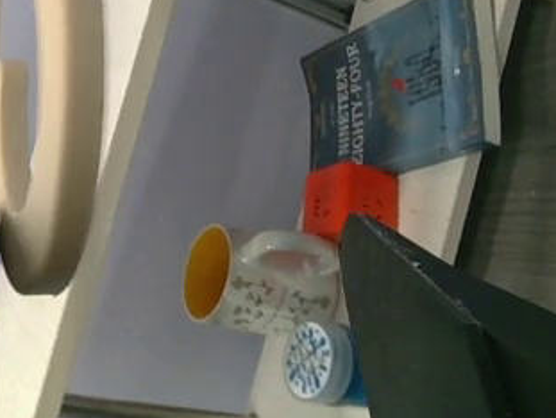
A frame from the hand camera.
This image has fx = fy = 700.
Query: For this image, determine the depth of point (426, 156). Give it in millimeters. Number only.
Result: 589
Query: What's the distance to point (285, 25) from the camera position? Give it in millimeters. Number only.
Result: 865
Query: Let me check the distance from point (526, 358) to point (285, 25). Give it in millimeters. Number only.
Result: 818
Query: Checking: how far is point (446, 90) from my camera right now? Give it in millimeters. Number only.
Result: 578
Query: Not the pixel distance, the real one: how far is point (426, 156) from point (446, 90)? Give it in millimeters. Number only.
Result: 55
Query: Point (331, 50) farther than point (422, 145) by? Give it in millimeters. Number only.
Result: 110
